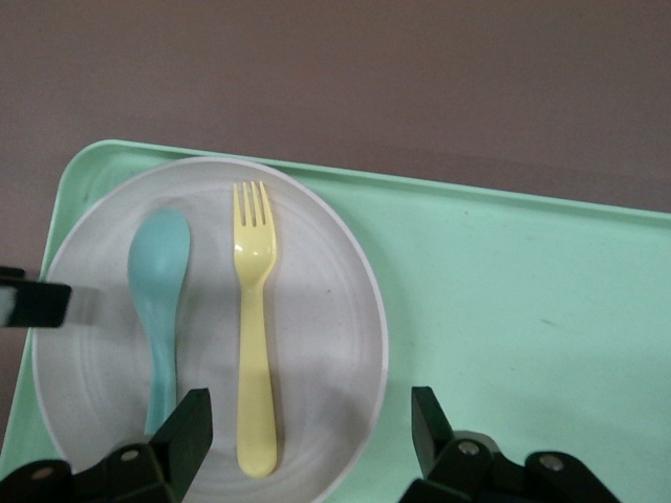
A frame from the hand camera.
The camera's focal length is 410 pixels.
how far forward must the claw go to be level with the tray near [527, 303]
0.049 m
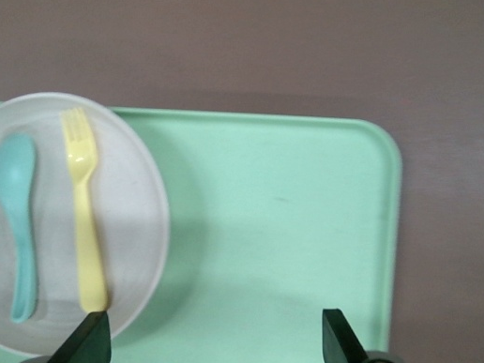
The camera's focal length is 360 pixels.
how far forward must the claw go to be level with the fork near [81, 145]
0.139 m
